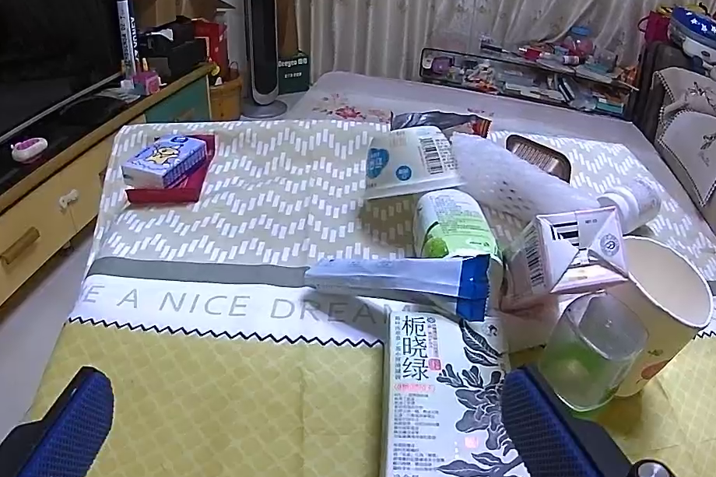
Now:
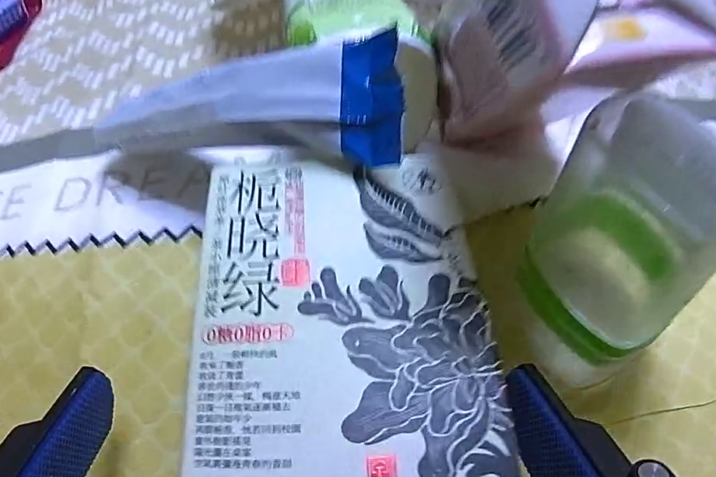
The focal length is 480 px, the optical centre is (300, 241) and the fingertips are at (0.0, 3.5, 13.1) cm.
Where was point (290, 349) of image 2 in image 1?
[433, 394]
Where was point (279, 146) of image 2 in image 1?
[420, 304]
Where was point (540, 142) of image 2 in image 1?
[549, 312]
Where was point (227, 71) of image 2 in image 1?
[401, 263]
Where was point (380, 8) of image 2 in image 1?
[478, 232]
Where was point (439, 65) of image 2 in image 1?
[504, 267]
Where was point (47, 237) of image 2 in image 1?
[270, 332]
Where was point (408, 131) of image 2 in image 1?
[488, 305]
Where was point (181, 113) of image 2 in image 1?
[373, 280]
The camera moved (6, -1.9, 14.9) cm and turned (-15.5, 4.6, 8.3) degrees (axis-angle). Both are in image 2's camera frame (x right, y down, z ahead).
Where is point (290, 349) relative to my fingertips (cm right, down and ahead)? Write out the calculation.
Same point in image 1: (433, 394)
Lens distortion: too large to triangulate
Estimated depth ≈ 10.6 cm
Right of the camera = (x - centre x) · depth / focal length = (290 - 300) · 10.6 / 480 = -0.2 cm
Down from the camera = (y - centre y) · depth / focal length = (349 - 241) · 10.6 / 480 = 2.4 cm
Offset = (right, down, depth) - fingertips = (-0.2, 2.4, 10.6) - (0.0, 3.5, 13.1) = (-0.2, -1.1, -2.5) cm
If I closed now, would that point be between the fingertips? maybe
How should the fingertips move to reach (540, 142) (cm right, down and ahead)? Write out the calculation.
Same point in image 1: (549, 312)
Lens distortion: too large to triangulate
Estimated depth ≈ 18.1 cm
Right of the camera ≈ 10.1 cm
Down from the camera ≈ -4.2 cm
Offset = (right, down, depth) - fingertips = (10.1, -4.2, 18.1) - (0.0, 3.5, 13.1) = (10.1, -7.7, 5.0) cm
If I closed now, would that point be between the fingertips? no
